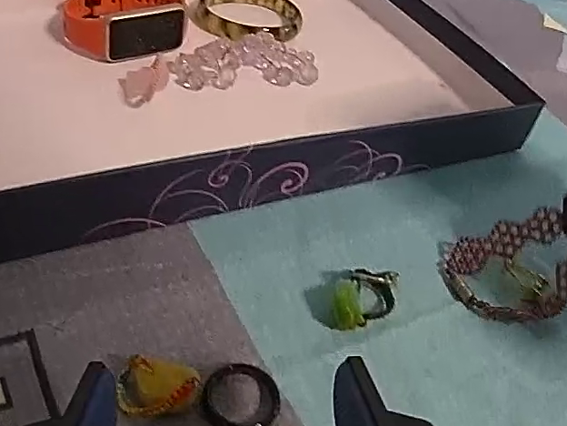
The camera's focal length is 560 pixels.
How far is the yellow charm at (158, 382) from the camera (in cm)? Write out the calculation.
Real size ≈ 1.6 cm
Edges: (153, 416), (163, 360)
Apparent size = sqrt((163 - 153)^2 + (416 - 360)^2) = 57 px
Distance from the camera = focal length * real size / apparent size = 560 * 1.6 / 57 = 15.7 cm
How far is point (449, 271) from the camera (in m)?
0.200
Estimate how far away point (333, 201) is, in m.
0.217
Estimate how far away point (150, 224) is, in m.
0.191
